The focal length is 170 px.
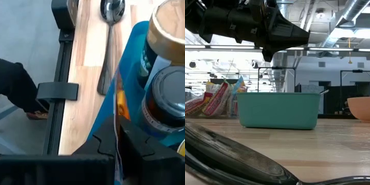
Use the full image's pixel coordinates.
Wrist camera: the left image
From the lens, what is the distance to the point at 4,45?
1.391m

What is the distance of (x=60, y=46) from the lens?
282 mm

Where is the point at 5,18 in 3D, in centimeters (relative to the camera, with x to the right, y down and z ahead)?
(-77.5, -65.8, 152.9)

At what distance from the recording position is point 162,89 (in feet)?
0.385

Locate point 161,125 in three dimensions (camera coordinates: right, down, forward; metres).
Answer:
(0.053, 0.025, 0.126)

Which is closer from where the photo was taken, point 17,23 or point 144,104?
point 144,104

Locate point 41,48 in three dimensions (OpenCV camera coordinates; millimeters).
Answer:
(-401, -347, 1344)

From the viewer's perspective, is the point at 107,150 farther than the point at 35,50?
No

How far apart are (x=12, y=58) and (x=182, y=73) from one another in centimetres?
141.0

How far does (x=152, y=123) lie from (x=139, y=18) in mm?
227

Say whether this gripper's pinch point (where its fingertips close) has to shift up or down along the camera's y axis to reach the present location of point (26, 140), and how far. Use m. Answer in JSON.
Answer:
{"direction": "down", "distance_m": 0.270}

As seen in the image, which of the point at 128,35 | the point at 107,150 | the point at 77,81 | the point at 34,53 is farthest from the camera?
the point at 34,53

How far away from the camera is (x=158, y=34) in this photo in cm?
13.4

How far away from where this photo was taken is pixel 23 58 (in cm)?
131.6

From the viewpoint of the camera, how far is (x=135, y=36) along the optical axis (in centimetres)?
20.7

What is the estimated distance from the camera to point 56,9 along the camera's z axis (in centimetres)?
25.0

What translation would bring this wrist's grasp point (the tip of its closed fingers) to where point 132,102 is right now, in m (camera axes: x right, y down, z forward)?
(0.038, -0.006, 0.117)

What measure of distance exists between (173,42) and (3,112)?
1087 millimetres

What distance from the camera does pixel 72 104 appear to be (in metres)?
0.235

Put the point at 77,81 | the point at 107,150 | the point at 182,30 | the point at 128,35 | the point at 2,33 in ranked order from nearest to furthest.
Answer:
1. the point at 107,150
2. the point at 182,30
3. the point at 77,81
4. the point at 128,35
5. the point at 2,33

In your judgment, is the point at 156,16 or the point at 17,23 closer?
the point at 156,16

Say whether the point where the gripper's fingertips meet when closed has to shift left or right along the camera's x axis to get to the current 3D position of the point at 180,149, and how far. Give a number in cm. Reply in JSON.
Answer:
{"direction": "right", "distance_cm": 4.1}

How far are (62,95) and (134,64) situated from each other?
0.111 m

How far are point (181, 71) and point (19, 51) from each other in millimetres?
1420

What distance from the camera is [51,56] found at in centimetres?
130.2

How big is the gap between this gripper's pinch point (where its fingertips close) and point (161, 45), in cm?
7.9

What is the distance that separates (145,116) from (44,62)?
1.241 m
